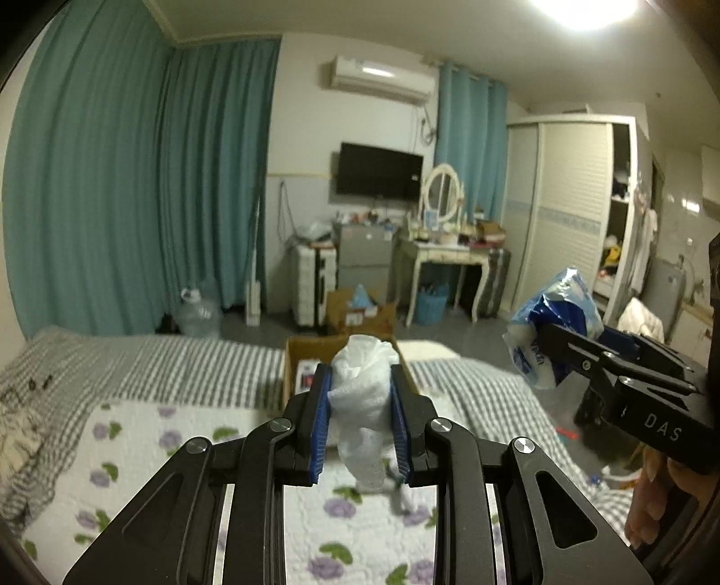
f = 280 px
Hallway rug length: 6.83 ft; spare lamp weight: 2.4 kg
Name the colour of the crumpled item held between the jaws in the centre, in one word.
White
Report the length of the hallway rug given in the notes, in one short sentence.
The hallway rug is 6.83 ft long.
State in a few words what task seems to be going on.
Picking up and sorting crumpled items
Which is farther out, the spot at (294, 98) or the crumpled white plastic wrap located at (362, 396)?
spot at (294, 98)
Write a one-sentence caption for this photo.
Hand-held grippers are used over a bed in a lived-in room with teal curtains.
